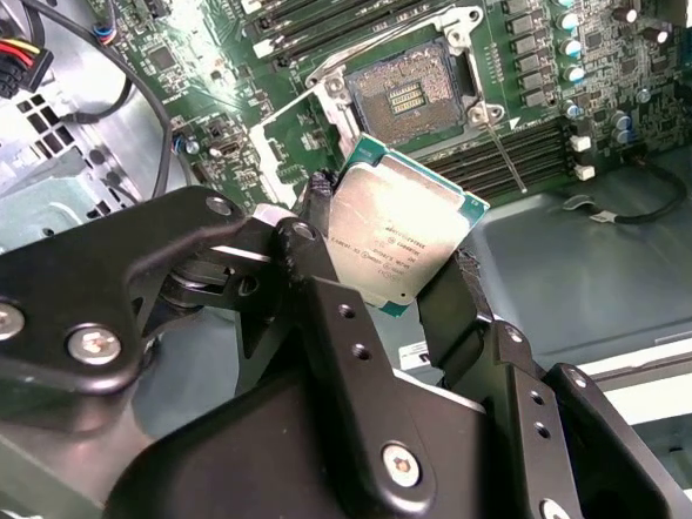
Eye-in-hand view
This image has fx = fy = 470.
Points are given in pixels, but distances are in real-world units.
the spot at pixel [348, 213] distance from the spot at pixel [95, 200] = 15 cm
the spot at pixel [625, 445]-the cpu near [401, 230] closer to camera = The spot at pixel [625, 445]
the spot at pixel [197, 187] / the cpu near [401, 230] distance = 6 cm
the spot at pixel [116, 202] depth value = 24 cm
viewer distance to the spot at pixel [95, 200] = 23 cm
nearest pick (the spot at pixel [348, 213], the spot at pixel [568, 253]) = The spot at pixel [348, 213]
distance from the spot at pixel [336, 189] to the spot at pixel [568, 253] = 18 cm
